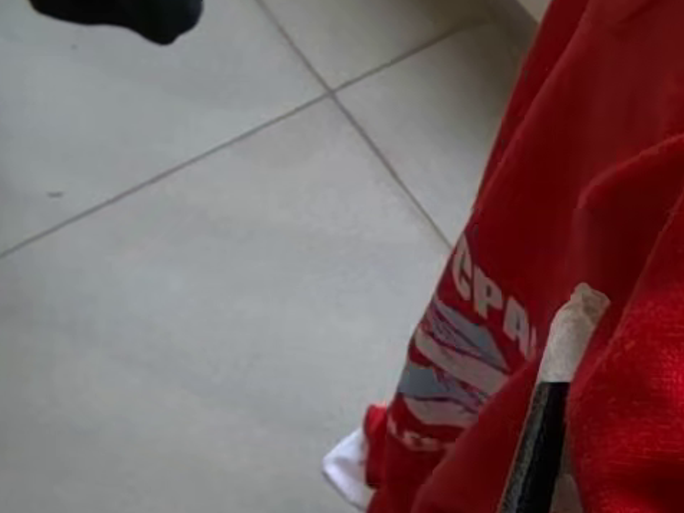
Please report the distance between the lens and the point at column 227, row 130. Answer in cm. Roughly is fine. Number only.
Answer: 120
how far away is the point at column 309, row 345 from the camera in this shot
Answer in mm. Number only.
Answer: 1035
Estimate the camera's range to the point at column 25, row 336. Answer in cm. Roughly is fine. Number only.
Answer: 111
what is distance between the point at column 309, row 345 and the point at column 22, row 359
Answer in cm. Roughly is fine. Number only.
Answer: 31
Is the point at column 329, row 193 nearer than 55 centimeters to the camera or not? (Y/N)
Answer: N
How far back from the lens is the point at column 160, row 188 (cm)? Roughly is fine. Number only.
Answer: 118
